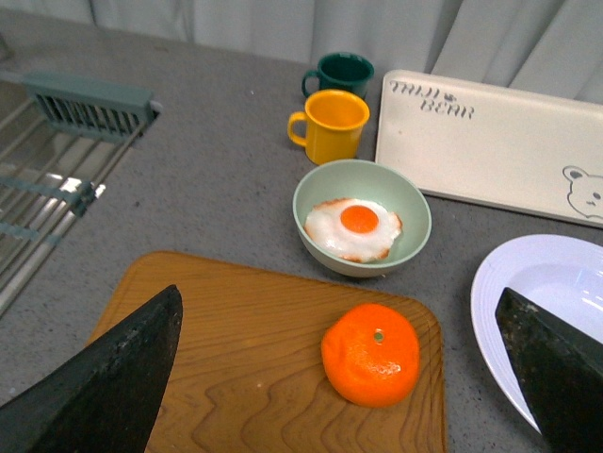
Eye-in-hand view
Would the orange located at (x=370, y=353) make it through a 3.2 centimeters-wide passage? no
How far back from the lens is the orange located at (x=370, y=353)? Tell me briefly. Seen from the camera, the orange located at (x=370, y=353) lies at a depth of 266 millimeters.
